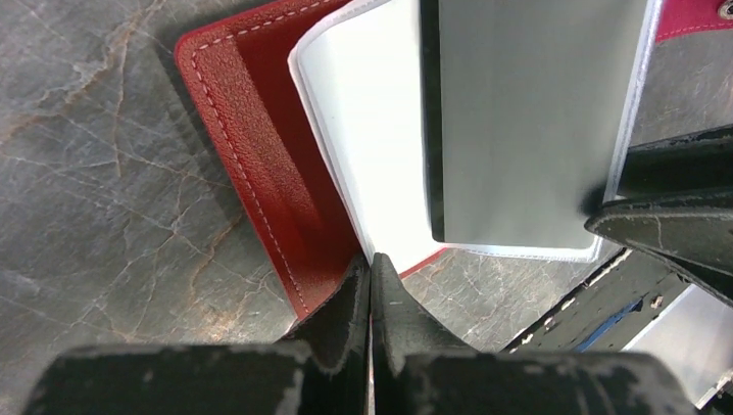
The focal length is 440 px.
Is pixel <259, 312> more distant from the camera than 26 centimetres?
No.

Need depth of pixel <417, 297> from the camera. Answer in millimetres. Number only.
181

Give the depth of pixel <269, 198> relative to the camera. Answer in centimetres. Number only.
12.1

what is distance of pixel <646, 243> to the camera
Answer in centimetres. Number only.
13.3

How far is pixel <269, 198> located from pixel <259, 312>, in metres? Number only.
0.042

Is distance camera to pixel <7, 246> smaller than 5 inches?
Yes.

